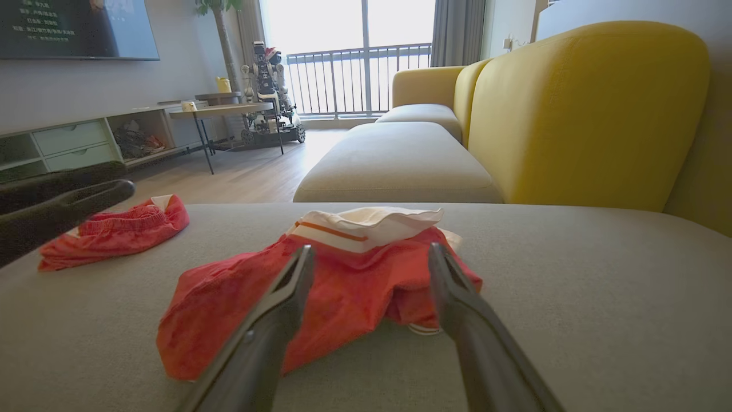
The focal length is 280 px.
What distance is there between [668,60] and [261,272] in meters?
0.76

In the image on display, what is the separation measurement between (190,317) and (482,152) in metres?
1.13

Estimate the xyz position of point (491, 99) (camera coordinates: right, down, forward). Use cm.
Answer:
(46.3, -47.8, 103.2)

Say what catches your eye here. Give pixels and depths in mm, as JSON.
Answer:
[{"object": "garment", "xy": [354, 286], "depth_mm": 223}, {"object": "yellow backrest", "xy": [583, 109], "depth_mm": 546}]

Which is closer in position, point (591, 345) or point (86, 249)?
point (591, 345)

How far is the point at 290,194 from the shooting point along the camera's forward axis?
5.654ft

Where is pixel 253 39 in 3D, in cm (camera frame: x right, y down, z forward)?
(-140.6, -237.4, 347.6)

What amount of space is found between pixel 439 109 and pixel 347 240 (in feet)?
7.69

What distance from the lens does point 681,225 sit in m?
0.43

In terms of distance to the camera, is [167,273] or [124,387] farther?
[167,273]

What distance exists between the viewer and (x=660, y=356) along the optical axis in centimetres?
21.8

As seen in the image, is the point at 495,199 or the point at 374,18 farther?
the point at 374,18

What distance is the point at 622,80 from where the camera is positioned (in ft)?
1.66

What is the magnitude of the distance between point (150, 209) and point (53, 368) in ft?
0.87

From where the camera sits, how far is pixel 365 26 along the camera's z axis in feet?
11.48

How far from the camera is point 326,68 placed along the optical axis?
3797mm

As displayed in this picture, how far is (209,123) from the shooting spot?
2916 mm

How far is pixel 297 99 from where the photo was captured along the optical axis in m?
4.03
